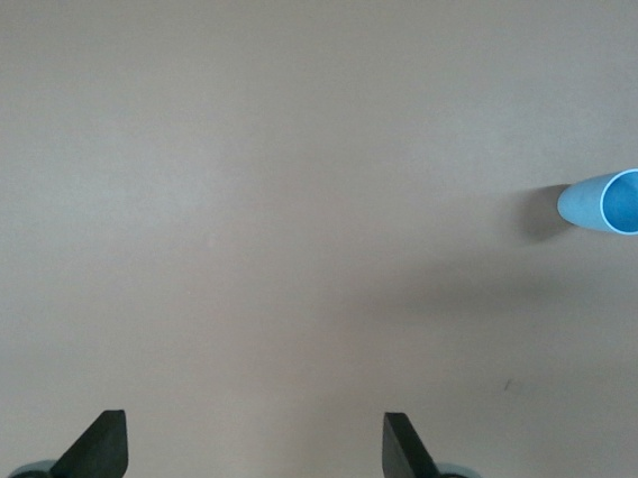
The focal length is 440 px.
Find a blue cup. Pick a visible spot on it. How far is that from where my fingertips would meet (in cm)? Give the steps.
Where the fingertips would meet: at (254, 438), depth ≈ 16.4 cm
Blue cup: at (601, 202), depth ≈ 49.3 cm
Ahead = object depth - fingertip depth = 49.3 - 16.4 = 32.9 cm
Right of the fingertips ≈ 37.6 cm
Down from the fingertips ≈ -14.4 cm
Distance = √(ahead² + right² + down²) = √(32.9² + 37.6² + (-14.4)²) = 52.0 cm
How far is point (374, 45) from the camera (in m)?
0.580
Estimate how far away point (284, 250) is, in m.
0.622
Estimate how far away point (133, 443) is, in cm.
66.6
